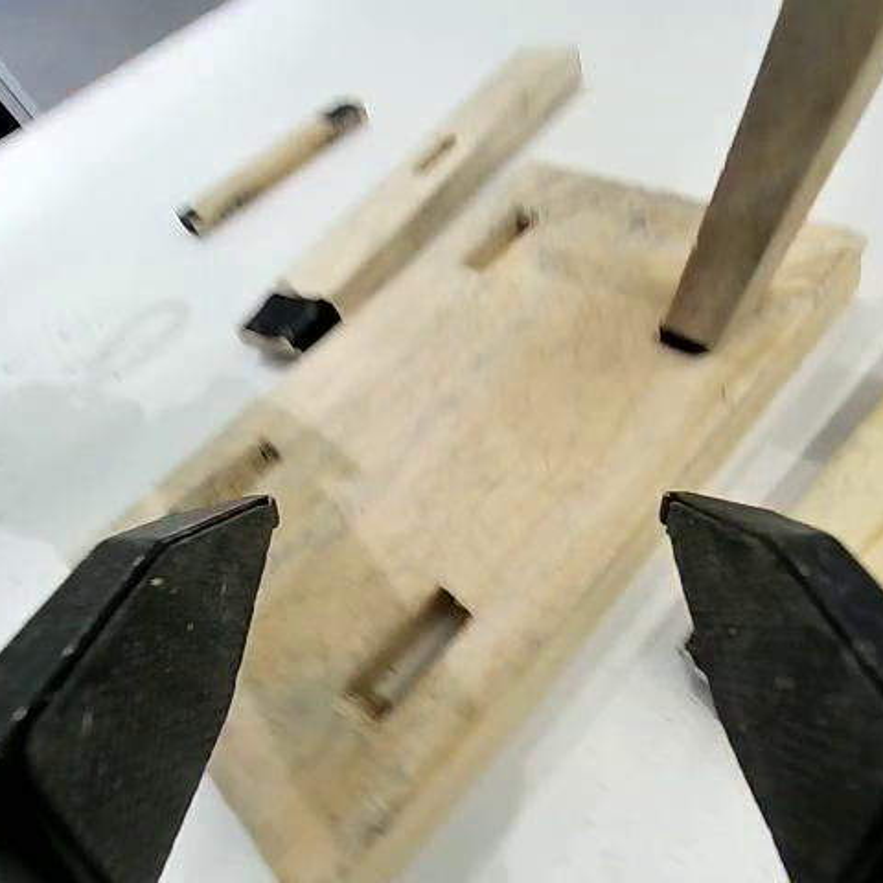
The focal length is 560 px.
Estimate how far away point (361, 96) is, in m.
0.369
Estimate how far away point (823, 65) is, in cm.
11.1
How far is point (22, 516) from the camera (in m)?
0.236
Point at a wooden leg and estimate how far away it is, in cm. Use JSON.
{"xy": [832, 46], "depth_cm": 10.9}
